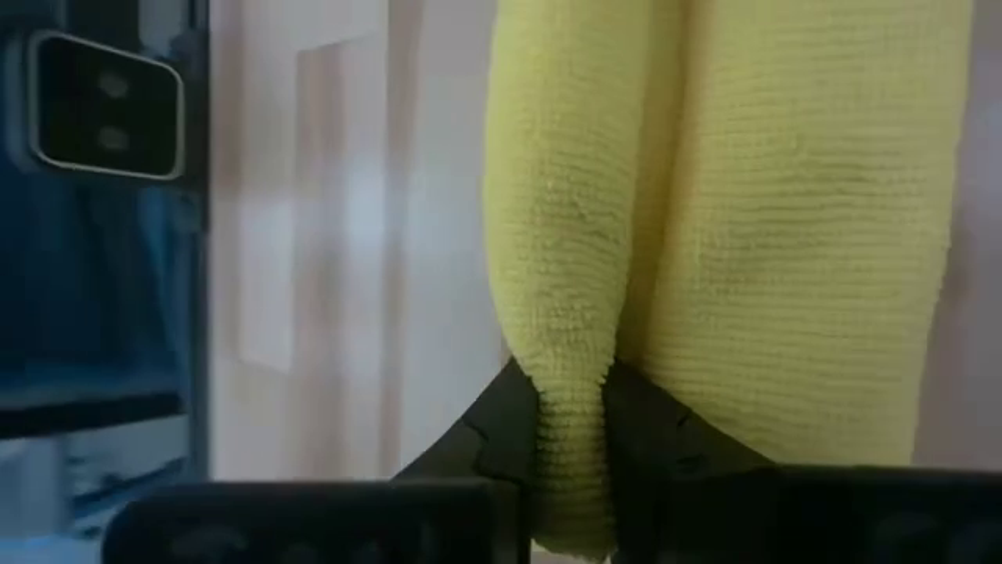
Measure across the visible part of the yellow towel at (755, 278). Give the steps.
Real size ≈ 6.7 cm
Edges: (490, 278), (940, 278)
Size in pixels = 940 − 490 = 450 px
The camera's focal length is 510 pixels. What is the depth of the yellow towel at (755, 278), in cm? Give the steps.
Distance from the camera = focal length × real size / size in pixels = 510 × 6.7 / 450 = 7.6 cm
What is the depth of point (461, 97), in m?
0.13
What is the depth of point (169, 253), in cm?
19.9
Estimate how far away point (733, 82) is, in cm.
8.2
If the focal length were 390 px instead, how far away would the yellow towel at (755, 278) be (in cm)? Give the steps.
Distance from the camera = focal length × real size / size in pixels = 390 × 6.7 / 450 = 5.8 cm
